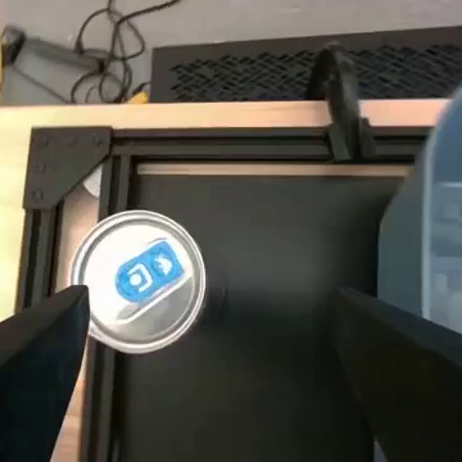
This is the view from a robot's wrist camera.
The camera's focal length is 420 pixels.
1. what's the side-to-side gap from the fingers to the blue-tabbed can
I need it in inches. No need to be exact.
About 1 in left, I think.
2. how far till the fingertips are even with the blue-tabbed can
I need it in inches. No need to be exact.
2 in more.
